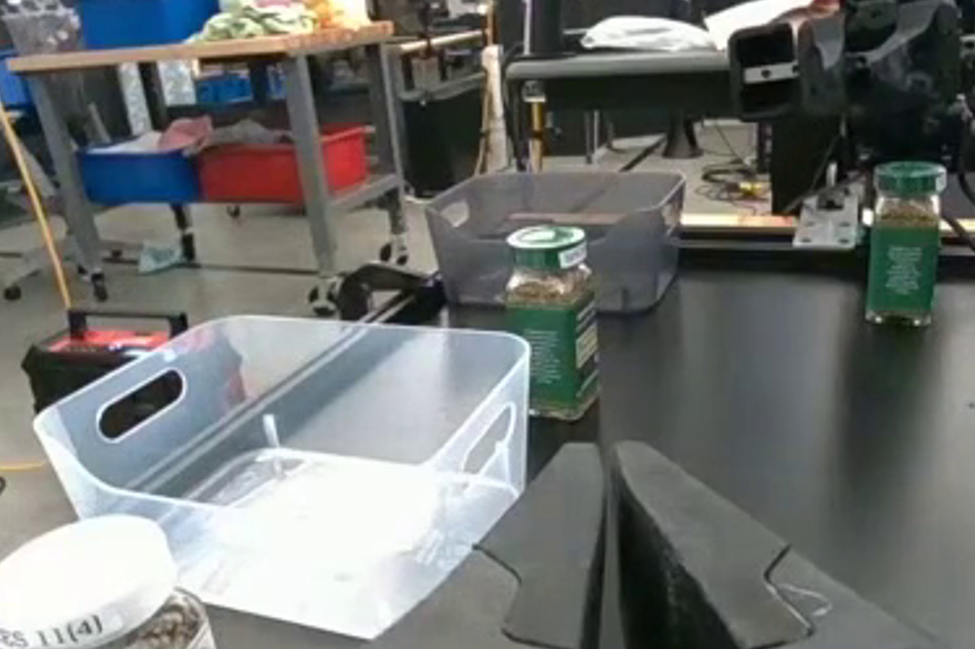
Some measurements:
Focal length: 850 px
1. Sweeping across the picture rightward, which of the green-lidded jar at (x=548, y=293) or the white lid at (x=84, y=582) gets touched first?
The white lid
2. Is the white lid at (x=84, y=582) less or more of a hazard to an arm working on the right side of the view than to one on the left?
Less
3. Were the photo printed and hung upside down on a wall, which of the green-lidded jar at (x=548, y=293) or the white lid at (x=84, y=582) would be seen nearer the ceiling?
The white lid
